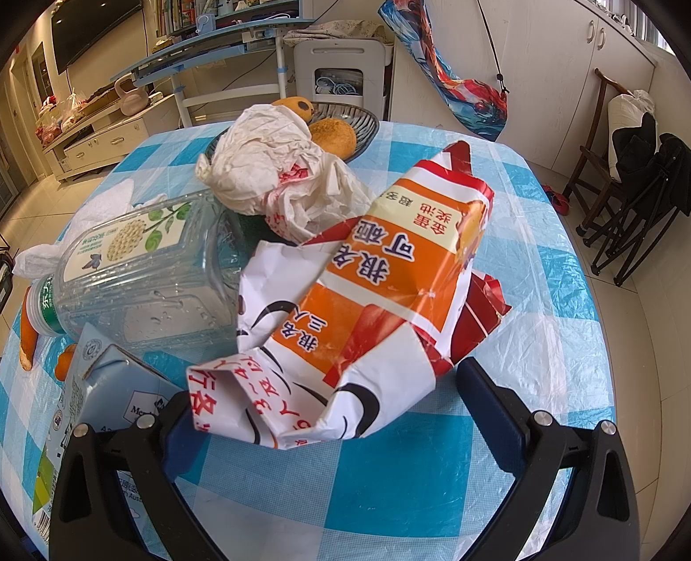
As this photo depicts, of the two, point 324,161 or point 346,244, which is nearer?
point 346,244

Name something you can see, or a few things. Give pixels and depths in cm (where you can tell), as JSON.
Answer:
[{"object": "dark bowl", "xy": [362, 124], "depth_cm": 21.1}, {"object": "crumpled white plastic bag", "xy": [278, 177], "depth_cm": 10.4}, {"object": "carton", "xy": [101, 389]}, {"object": "bottle", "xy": [137, 274], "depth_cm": 7.9}]

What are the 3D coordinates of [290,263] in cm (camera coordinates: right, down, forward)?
(-2.0, -0.6, 10.0)

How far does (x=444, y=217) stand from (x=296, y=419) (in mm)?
86

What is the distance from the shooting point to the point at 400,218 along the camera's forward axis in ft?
0.32

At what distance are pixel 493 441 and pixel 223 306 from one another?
4.39 inches

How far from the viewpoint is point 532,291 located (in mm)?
128

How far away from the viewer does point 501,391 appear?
78mm

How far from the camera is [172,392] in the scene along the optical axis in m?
0.09

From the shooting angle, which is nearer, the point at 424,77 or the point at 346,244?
the point at 346,244

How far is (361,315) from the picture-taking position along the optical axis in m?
0.08

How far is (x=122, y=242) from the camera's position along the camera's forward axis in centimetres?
8.4

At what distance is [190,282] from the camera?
0.08 meters

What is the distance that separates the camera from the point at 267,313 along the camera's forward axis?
91 mm

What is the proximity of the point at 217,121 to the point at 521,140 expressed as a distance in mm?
1447

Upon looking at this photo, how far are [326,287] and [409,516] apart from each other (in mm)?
94

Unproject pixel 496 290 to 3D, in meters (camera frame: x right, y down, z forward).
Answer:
(0.061, 0.004, 0.099)

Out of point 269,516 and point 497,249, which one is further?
point 497,249
